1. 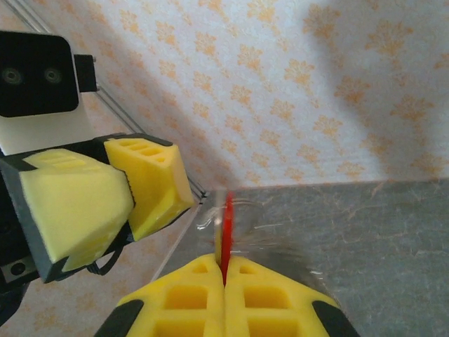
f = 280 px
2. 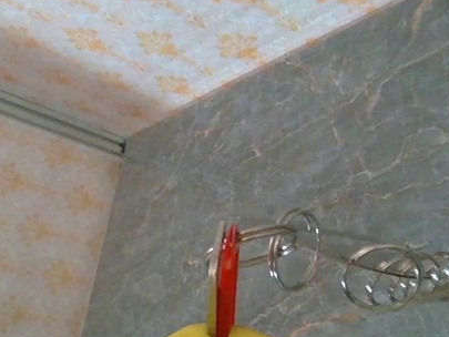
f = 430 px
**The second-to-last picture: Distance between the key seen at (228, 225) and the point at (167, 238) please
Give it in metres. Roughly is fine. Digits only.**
0.89

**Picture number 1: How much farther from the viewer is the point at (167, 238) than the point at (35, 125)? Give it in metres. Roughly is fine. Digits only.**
0.77

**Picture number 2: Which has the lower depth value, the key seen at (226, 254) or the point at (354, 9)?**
key seen at (226, 254)

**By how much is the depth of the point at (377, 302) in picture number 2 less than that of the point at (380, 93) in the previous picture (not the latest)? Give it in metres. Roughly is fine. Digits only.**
0.16

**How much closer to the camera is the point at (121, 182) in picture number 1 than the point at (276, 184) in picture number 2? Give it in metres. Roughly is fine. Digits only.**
0.30

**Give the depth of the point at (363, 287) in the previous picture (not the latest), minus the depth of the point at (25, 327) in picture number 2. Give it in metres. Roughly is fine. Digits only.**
-0.27

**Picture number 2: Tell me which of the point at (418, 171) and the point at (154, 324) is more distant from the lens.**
point at (154, 324)

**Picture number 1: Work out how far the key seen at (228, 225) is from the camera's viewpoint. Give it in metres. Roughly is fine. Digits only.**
0.09

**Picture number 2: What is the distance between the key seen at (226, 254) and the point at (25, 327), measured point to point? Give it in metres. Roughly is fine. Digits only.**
0.74

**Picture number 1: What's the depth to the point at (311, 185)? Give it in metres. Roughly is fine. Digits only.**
0.68

